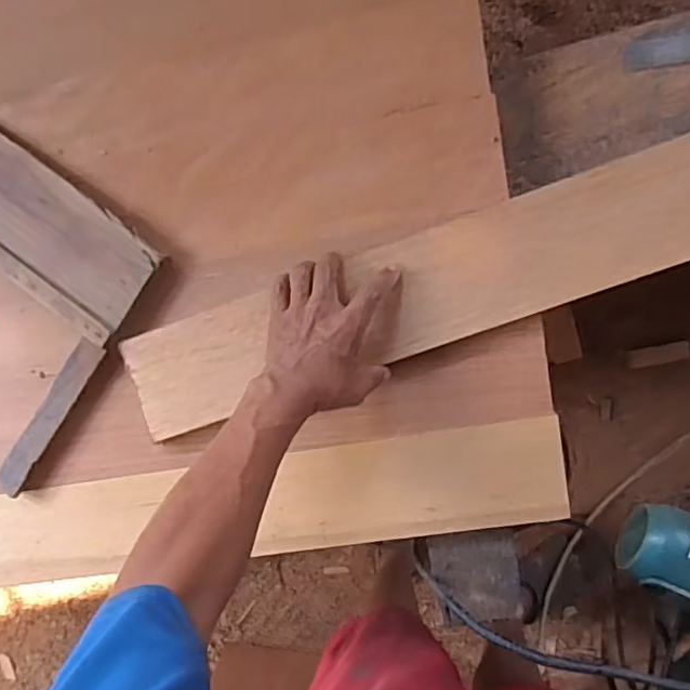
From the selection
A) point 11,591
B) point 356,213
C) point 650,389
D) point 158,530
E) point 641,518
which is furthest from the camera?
point 11,591

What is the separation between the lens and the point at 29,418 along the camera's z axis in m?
0.69

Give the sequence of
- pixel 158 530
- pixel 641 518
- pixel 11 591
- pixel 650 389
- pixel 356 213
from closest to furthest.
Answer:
pixel 158 530
pixel 641 518
pixel 356 213
pixel 650 389
pixel 11 591

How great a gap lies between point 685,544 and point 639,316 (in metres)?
0.73

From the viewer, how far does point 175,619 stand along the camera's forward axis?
1.279ft

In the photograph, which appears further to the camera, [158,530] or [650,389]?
[650,389]

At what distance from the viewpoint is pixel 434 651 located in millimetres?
770

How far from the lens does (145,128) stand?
71.1cm

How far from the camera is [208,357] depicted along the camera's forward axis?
66.8 centimetres

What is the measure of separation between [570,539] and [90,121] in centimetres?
102.9

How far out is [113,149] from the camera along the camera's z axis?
2.332 feet

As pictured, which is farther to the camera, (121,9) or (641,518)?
(121,9)

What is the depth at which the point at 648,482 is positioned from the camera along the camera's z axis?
47.55 inches

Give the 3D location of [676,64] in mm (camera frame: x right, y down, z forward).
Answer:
(322, -266, 680)

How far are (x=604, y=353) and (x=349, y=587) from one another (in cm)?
67.7

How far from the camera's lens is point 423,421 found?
640mm

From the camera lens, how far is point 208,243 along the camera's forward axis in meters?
0.69

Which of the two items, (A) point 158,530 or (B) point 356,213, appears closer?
(A) point 158,530

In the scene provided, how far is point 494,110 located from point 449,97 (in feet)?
0.15

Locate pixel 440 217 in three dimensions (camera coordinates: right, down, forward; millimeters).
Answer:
(91, -116, 649)

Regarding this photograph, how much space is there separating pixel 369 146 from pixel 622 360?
0.79 meters

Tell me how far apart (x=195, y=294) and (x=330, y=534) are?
0.28 meters

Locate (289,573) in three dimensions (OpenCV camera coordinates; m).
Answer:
(-0.116, 0.480, 1.316)
